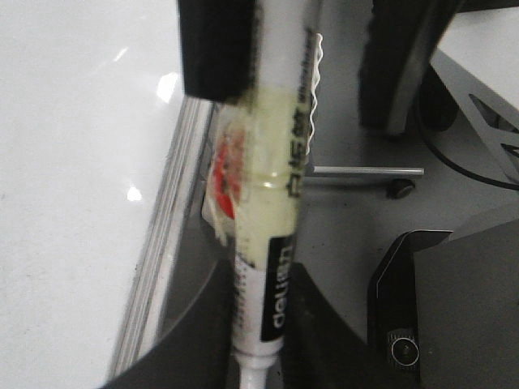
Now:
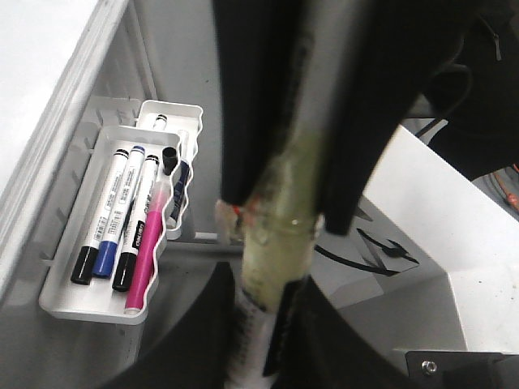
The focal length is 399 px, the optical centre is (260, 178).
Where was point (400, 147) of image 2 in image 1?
out of view
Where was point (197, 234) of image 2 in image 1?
[316, 168]
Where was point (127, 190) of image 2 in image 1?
hidden
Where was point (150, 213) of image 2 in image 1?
hidden
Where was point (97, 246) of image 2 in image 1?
hidden
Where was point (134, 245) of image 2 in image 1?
hidden
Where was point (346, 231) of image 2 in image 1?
moved
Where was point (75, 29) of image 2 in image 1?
out of view
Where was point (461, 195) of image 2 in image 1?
out of view
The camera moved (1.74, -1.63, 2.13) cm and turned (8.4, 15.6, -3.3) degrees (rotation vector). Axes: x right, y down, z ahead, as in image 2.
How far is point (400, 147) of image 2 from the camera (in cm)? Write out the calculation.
Same point in image 1: out of view, so can't triangulate
Estimated depth ≈ 42.2 cm
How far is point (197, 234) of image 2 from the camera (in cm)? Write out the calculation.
Same point in image 1: (316, 168)
Lens distortion: small
Corrected for the turn = (316, 168) rotated by (-8.4, -15.6, 3.3) degrees = (205, 227)
Disparity in x = 205 − 197 = 8 px, too small to triangulate
Estimated depth ≈ 112.8 cm
